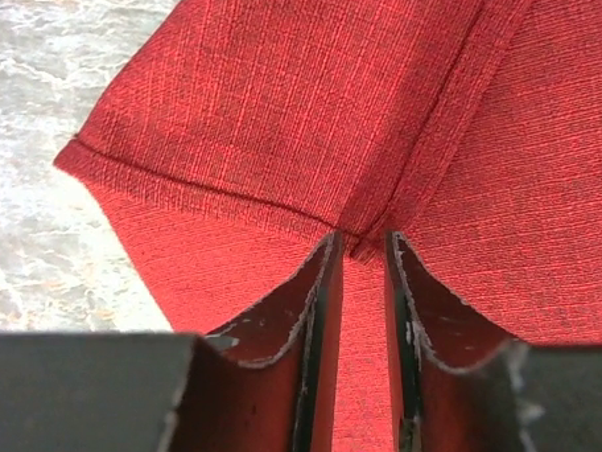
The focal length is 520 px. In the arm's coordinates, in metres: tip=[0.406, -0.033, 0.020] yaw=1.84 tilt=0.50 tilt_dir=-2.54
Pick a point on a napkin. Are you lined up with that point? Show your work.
Napkin: at (532, 60)
Spot straight below the gripper: (367, 230)
Offset right in the picture ≈ 0.043 m
Offset up in the picture ≈ 0.053 m
Picture right, in the arm's axes = (cos(yaw), sin(yaw)) = (cos(1.84), sin(1.84)) = (-0.266, 0.964)
Picture up, in the arm's axes = (-sin(yaw), cos(yaw)) = (-0.964, -0.266)
Move = offset right × picture right + offset up × picture up = 0.043 × (-0.266, 0.964) + 0.053 × (-0.964, -0.266) = (-0.063, 0.027) m
New position = tip + move = (0.406, -0.033) + (-0.063, 0.027) = (0.343, -0.006) m
Length of the move = √((-0.063)² + 0.027²) = 0.069 m
Lined up (within 0.02 m)? 0.069 ≥ 0.02, so no
